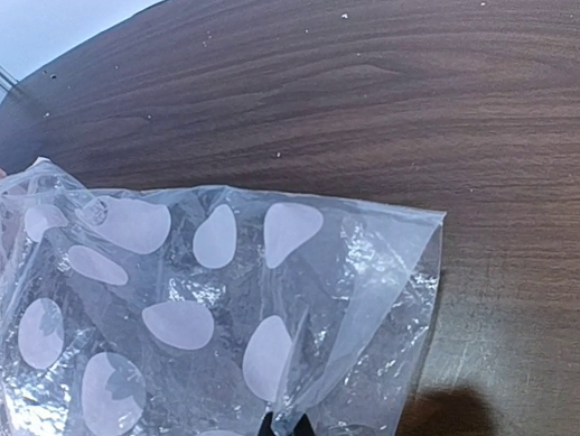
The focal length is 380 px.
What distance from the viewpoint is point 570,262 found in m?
0.13

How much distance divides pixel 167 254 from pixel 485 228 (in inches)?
6.26

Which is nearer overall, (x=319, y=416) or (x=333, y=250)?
(x=319, y=416)

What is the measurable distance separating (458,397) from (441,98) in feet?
0.51

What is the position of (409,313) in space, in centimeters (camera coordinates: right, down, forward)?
(5.0, 3.9, 15.0)

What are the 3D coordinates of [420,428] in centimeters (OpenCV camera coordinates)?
(5.1, 8.2, 12.7)

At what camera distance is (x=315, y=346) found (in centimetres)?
15.4

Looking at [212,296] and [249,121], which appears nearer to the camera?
[212,296]

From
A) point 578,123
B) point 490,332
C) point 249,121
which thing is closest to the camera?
point 490,332

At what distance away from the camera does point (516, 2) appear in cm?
20.8

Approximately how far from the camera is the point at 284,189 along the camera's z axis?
0.21 m

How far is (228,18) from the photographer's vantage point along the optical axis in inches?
13.24

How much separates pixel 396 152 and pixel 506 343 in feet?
0.35

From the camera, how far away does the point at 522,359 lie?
0.404 ft

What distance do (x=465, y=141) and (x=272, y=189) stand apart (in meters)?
0.11

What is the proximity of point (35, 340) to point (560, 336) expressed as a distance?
0.25 m

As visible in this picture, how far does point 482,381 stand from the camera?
12.6cm

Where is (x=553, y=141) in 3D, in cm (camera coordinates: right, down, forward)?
(13.2, -3.9, 15.7)

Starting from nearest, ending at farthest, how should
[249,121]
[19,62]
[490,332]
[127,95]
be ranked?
[490,332] → [249,121] → [127,95] → [19,62]

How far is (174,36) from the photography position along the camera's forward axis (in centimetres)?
36.8

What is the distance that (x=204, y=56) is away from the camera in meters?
0.32

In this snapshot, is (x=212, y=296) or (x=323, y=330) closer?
(x=323, y=330)

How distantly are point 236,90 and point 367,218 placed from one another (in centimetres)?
15.4
